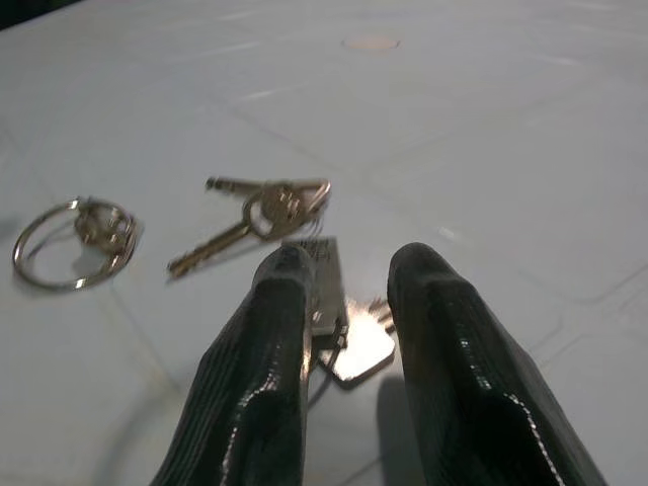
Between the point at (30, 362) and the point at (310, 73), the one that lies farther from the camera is the point at (310, 73).
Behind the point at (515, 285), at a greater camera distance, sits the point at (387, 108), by 10.6 cm.
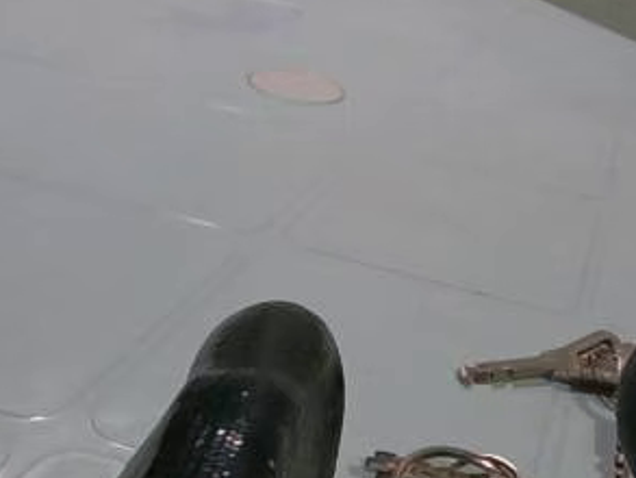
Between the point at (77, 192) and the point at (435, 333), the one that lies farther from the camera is the point at (77, 192).
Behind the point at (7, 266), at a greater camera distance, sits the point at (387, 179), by 10.5 cm.
